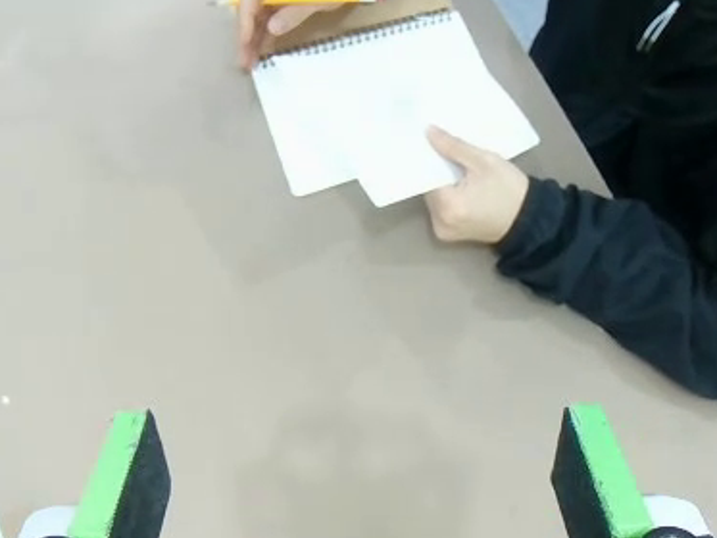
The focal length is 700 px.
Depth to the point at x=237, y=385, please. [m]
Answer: Roughly 0.533 meters from the viewpoint.
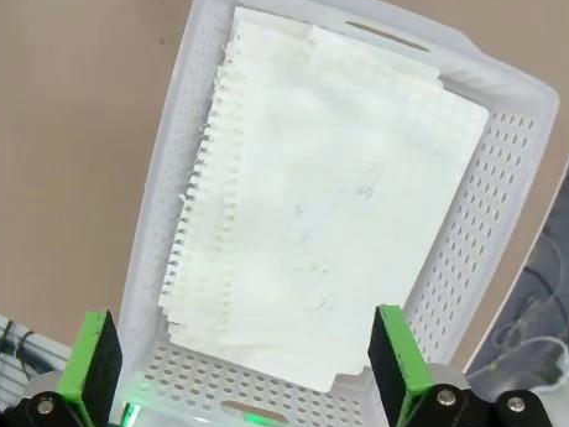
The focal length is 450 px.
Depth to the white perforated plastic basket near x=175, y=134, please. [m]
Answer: Roughly 0.251 meters from the viewpoint.
